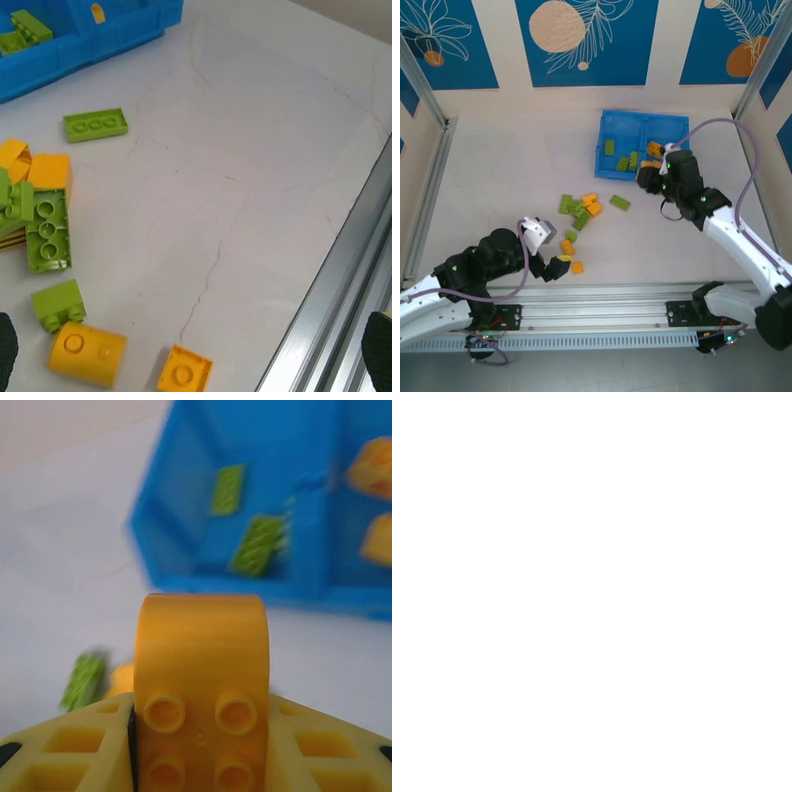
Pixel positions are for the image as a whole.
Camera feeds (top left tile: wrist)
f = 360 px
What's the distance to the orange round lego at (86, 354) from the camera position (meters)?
About 0.229 m from the camera.
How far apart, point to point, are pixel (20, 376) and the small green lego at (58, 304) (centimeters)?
Straight line: 5.6 cm.
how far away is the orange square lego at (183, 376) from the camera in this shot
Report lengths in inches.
Roughly 9.8 in.
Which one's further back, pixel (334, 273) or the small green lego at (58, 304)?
Farther: pixel (334, 273)
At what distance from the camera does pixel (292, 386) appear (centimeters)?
The depth is 26.8 cm.
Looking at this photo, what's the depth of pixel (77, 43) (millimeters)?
Depth: 394 mm.
